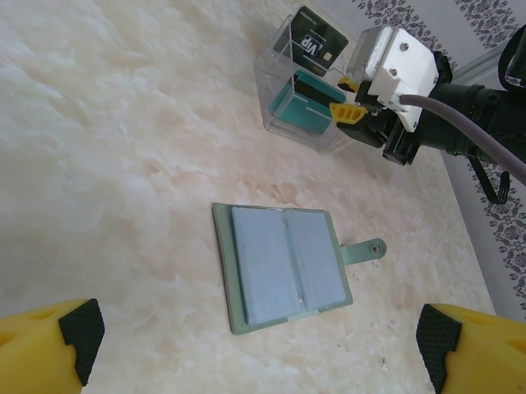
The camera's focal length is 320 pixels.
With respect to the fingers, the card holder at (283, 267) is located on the right.
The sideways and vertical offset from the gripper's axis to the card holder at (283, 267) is 22 millimeters to the right and 109 millimeters down.
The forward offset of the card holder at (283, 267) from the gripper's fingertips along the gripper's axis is 164 millimeters.
